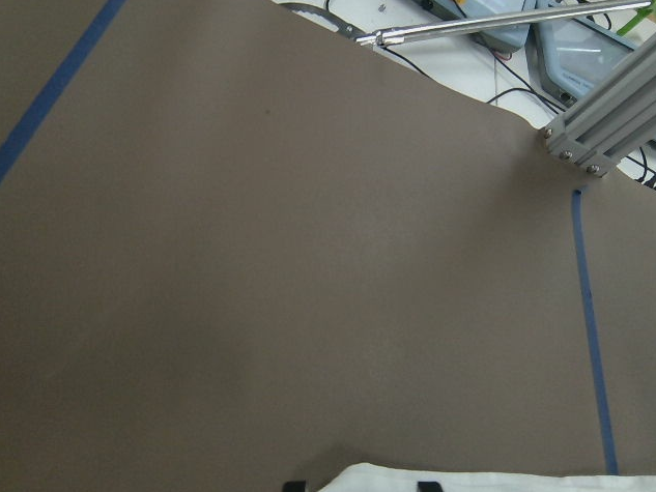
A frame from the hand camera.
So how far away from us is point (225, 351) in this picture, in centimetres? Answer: 24.8 centimetres.
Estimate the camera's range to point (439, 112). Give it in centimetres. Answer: 41.5 centimetres.
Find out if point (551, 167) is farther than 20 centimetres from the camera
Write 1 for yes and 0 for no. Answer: 1
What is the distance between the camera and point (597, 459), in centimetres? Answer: 30.7 centimetres.
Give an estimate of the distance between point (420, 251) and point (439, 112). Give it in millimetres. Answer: 148 millimetres.
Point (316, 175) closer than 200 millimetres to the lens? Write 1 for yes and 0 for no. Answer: 0
